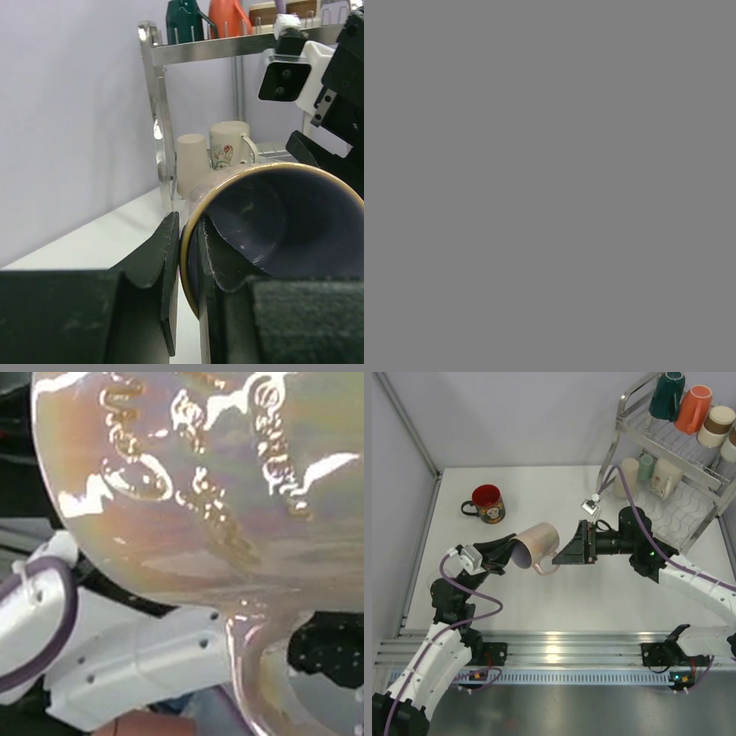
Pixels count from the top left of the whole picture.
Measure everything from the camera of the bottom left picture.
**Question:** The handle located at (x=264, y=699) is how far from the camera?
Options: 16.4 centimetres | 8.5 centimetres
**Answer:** 16.4 centimetres

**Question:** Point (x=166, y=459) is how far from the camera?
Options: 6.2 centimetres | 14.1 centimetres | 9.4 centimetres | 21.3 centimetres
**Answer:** 14.1 centimetres

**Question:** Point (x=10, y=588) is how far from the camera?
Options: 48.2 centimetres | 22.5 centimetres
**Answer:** 48.2 centimetres

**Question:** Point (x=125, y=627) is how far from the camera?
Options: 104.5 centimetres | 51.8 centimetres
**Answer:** 51.8 centimetres

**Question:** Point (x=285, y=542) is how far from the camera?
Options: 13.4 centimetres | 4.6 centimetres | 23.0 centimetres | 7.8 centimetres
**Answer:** 13.4 centimetres

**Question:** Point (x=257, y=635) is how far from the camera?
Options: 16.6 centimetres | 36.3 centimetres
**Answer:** 16.6 centimetres

